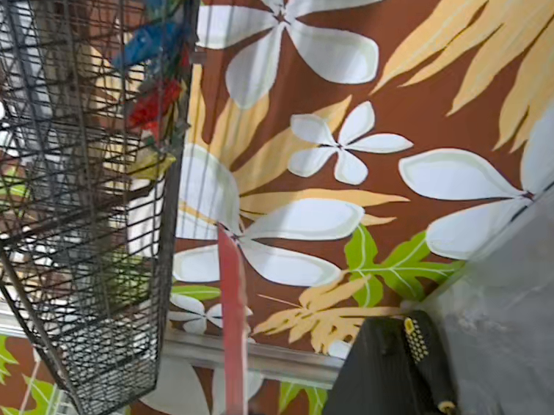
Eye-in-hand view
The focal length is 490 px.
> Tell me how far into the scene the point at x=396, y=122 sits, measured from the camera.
37.5 centimetres
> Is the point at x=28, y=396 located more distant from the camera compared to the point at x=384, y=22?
yes
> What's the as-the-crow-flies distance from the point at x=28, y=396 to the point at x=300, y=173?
55.0 centimetres
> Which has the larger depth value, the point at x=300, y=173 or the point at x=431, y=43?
the point at x=300, y=173
